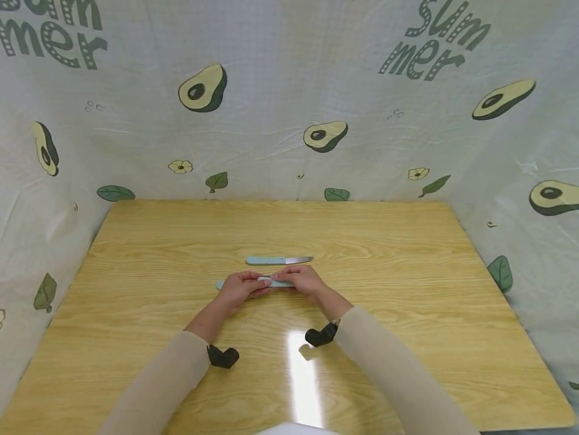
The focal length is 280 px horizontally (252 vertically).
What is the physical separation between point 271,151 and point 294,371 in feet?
1.703

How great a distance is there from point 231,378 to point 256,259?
0.274 m

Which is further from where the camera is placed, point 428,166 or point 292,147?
point 428,166

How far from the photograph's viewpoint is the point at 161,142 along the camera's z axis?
61.0 centimetres

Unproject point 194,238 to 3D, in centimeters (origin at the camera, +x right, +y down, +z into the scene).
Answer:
(-25.1, 6.3, 72.3)

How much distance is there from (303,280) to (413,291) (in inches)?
11.54

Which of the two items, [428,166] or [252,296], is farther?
[428,166]

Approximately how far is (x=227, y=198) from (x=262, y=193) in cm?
11.0

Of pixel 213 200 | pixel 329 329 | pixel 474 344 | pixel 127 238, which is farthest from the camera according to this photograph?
pixel 213 200

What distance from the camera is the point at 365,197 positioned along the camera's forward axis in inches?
32.84

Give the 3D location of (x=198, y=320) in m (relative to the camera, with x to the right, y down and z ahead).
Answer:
(-0.156, 0.197, 0.473)

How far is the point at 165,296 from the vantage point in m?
0.607

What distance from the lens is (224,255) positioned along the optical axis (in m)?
0.694

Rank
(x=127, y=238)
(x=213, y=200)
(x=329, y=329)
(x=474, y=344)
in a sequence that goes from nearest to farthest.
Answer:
(x=329, y=329) < (x=474, y=344) < (x=127, y=238) < (x=213, y=200)

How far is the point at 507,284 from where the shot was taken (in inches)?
25.88

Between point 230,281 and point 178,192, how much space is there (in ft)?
1.190

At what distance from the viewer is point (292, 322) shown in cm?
58.7

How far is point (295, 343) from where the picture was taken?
0.549 meters

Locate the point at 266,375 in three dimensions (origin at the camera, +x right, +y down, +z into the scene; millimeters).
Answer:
(-43, 326, 511)

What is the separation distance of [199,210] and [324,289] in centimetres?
44.9

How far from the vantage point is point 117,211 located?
0.756m

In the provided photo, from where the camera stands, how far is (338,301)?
0.510 metres

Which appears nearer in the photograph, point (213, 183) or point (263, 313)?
point (263, 313)
